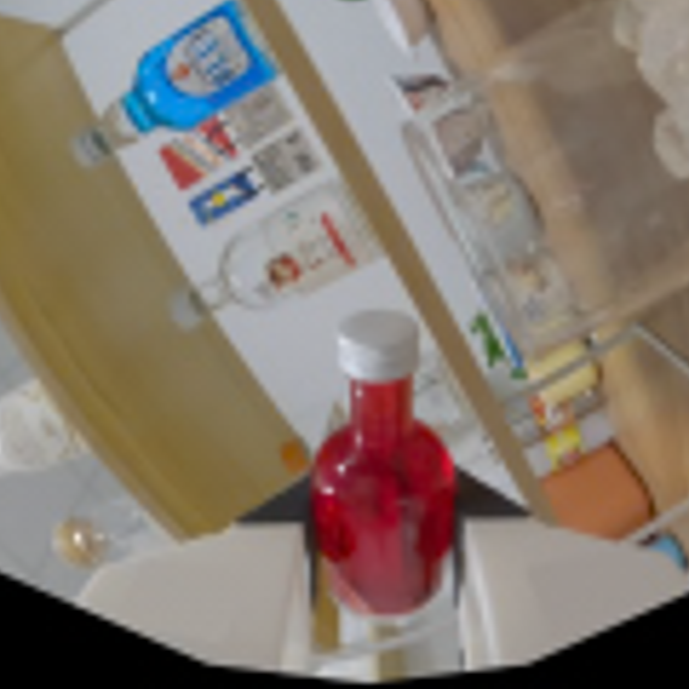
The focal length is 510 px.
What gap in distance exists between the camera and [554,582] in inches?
2.89

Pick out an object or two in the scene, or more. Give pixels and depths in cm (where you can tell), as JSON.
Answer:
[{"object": "blue-labelled bottle", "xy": [186, 77], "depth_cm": 16.2}, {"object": "white cap", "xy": [376, 347]}, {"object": "pale clear jar", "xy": [20, 433]}]

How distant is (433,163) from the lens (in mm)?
86

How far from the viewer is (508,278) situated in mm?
84

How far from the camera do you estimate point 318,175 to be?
75.37 inches

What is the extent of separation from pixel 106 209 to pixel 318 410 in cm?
207.1

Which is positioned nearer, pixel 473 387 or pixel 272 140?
pixel 473 387

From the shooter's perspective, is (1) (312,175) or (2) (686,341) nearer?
(2) (686,341)

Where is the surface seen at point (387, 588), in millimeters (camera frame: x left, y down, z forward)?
(-10, 63, 116)

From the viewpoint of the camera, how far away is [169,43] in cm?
16.1

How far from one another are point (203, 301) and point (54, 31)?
0.933 ft

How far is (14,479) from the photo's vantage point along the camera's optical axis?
162.0 cm

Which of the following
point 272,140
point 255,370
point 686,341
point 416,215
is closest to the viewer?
point 686,341

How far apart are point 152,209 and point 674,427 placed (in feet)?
6.747

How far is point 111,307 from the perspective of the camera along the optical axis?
0.888ft

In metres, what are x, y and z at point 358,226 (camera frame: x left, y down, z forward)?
(-0.005, -0.045, 0.190)

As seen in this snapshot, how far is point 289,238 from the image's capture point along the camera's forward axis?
193 millimetres

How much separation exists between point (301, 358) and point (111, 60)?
61.76 inches
